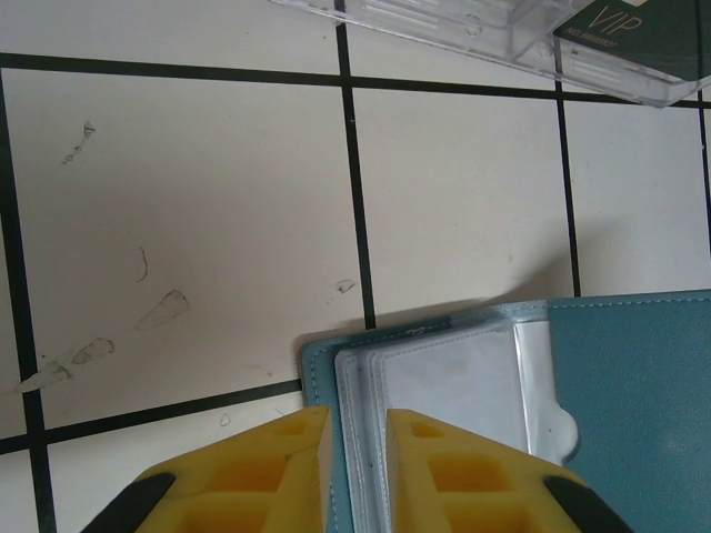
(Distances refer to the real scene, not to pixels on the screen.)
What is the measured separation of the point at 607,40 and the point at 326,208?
155mm

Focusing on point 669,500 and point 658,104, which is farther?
point 658,104

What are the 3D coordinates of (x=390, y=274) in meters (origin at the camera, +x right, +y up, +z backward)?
(0.013, -0.002, -0.157)

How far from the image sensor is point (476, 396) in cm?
15.2

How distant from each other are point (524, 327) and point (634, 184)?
0.10 metres

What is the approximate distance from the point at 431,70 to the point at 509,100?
38 mm

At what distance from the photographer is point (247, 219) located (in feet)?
0.45

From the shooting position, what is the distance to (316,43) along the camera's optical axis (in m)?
0.15

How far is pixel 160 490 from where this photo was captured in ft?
0.20

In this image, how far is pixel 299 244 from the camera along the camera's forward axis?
144 mm

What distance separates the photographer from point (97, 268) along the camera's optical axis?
122mm

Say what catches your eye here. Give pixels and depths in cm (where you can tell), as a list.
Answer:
- tiled table (167, 201): 12.9 cm
- black card (650, 27)
- clear sleeve (546, 384)
- greyish card (458, 389): 14.8 cm

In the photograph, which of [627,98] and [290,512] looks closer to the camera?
[290,512]

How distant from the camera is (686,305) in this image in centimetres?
14.3

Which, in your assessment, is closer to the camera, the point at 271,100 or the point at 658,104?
the point at 271,100

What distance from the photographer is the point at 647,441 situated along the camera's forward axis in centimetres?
15.0

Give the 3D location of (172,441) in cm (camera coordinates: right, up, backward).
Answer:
(-5.3, -5.1, -12.8)

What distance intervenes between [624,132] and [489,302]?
11.2 centimetres
